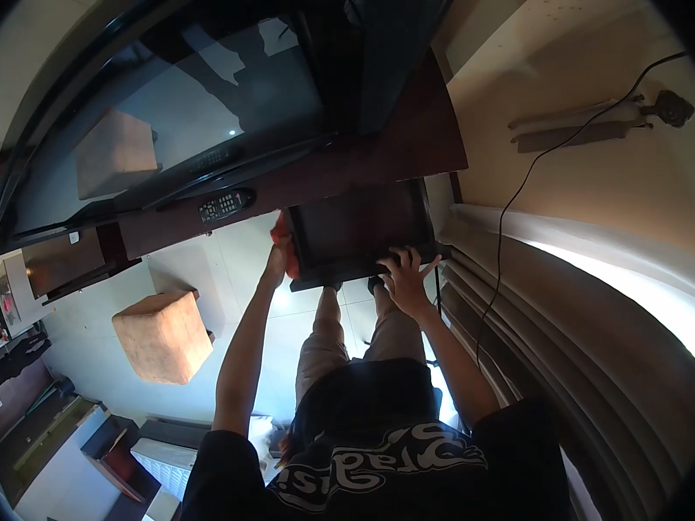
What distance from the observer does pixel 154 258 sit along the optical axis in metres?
1.38

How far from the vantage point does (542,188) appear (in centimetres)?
56.4

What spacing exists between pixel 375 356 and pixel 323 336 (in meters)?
0.17

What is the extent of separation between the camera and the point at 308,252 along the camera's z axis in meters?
0.72

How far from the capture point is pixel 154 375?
1050mm

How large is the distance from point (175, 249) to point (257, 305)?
3.867 feet

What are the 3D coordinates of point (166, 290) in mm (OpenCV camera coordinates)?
(-1186, 201, 1463)

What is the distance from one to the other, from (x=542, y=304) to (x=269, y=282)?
1.871ft

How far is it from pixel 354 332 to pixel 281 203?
1.00m

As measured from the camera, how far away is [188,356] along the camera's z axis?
3.690 ft

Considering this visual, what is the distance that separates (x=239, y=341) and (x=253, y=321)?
5.2 cm

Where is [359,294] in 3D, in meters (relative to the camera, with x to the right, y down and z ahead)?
(0.061, 0.170, 1.358)

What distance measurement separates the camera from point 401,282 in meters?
0.57

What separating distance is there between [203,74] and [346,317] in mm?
1261

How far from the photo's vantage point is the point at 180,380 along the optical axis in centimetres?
103.0

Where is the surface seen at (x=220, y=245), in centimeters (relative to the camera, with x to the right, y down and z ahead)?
(-67.3, -8.3, 131.1)

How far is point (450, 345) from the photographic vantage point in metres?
0.47

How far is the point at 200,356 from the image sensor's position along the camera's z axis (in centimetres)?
122.4
